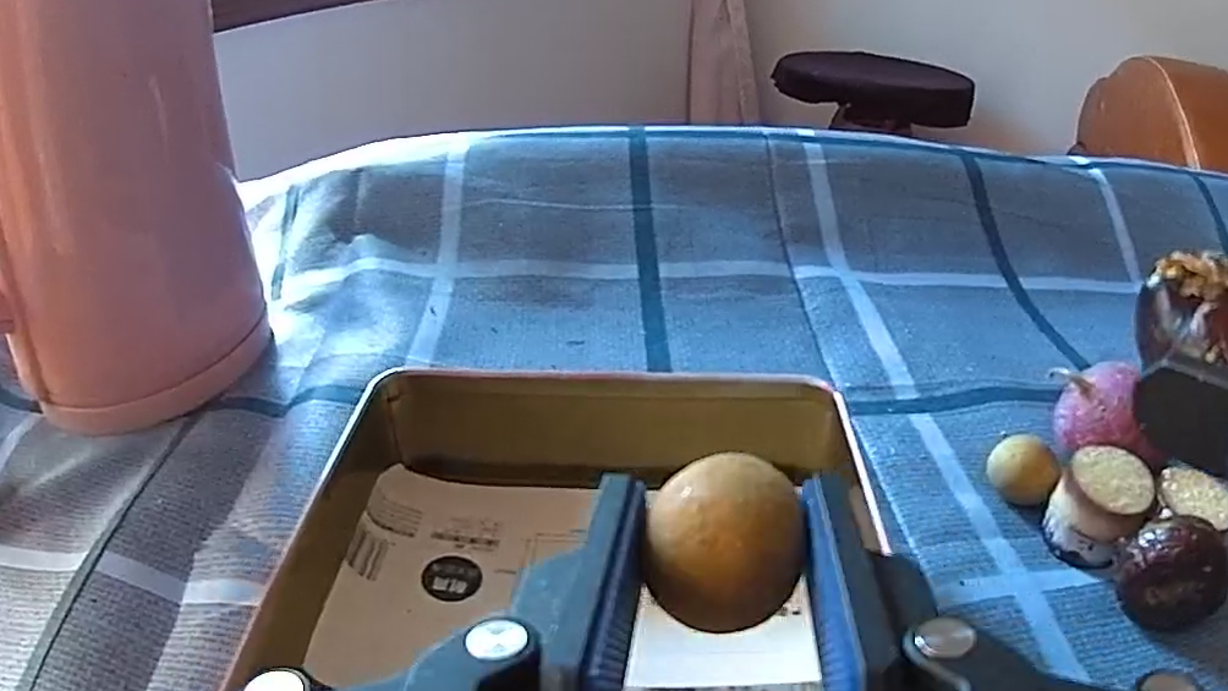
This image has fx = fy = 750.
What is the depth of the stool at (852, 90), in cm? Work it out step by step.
True size ≈ 58.1 cm
Endpoints: (772, 82), (973, 103)
Apparent size = sqrt((973 - 772)^2 + (103 - 82)^2) = 202 px
Distance from the camera = focal length * true size / apparent size = 750 * 58.1 / 202 = 215.7 cm
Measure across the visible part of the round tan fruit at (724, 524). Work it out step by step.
True size ≈ 2.8 cm
Endpoints: (724, 451), (724, 634)
Apparent size = 634 - 451 = 183 px
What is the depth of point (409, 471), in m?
0.239
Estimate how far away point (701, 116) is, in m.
2.458
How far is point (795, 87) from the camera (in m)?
2.065
